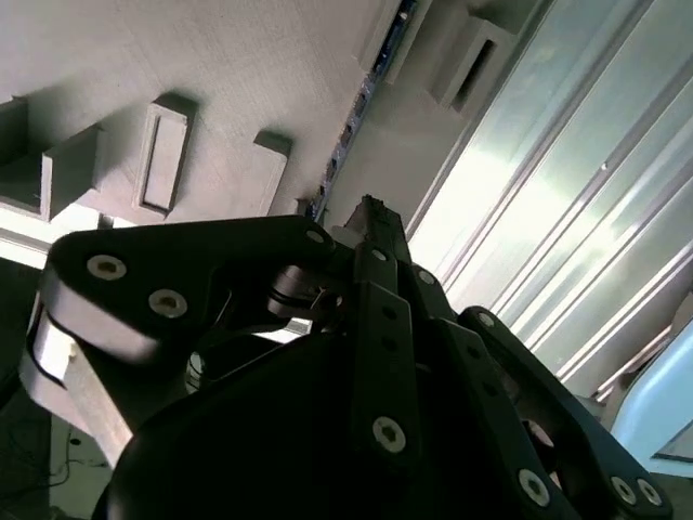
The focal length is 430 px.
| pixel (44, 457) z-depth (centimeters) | 165.3 |
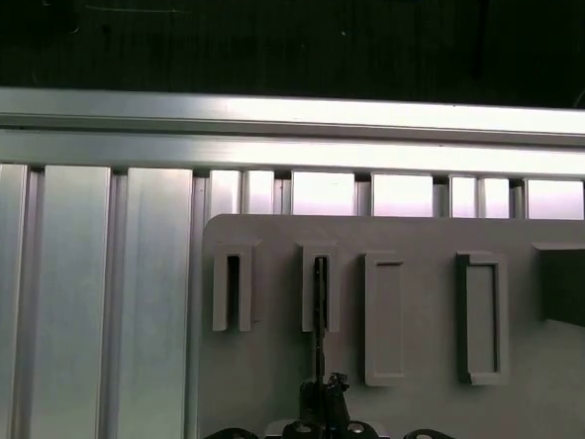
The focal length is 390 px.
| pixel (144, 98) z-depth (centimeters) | 19.3 |
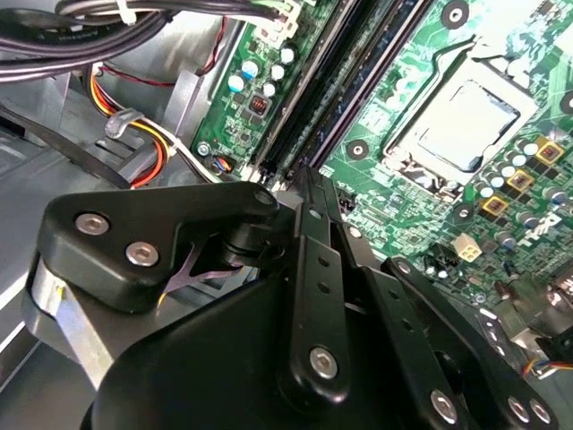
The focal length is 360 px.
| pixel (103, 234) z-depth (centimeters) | 7.4 |
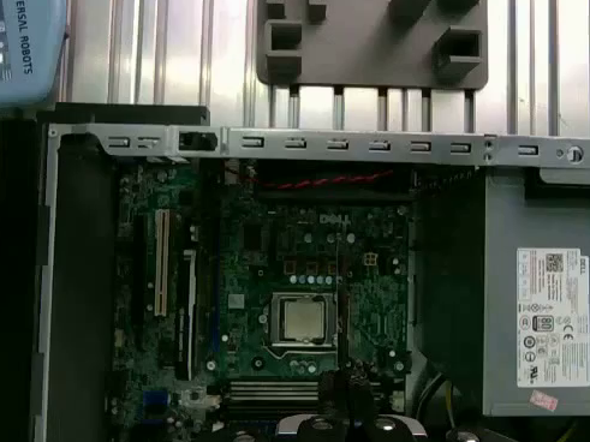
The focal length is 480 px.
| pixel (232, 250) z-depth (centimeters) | 40.3 |
